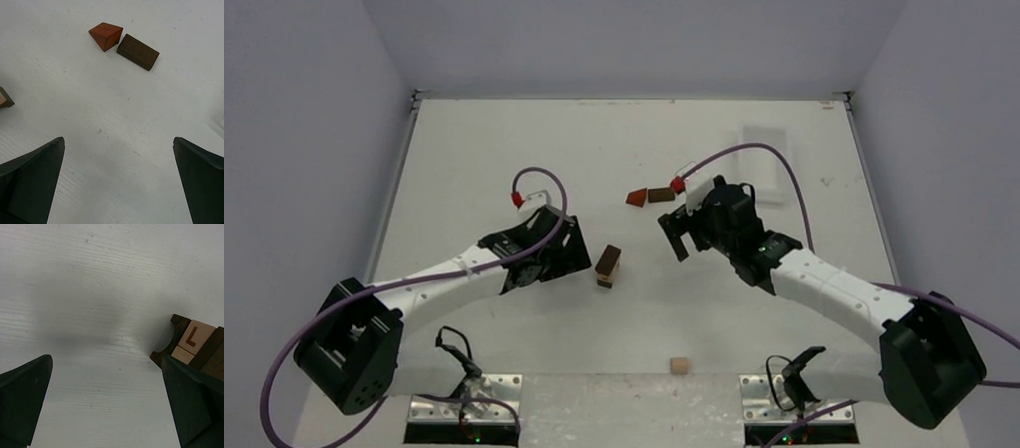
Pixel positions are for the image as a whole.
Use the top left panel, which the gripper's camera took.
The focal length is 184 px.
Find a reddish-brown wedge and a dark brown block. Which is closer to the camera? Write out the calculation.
Reddish-brown wedge: pixel (105, 36), depth ≈ 24.6 cm
Dark brown block: pixel (138, 51), depth ≈ 27.5 cm
Depths: 24.6 < 27.5
Answer: reddish-brown wedge
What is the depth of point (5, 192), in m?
0.072
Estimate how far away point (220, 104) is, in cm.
30.1
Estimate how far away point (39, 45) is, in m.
0.260
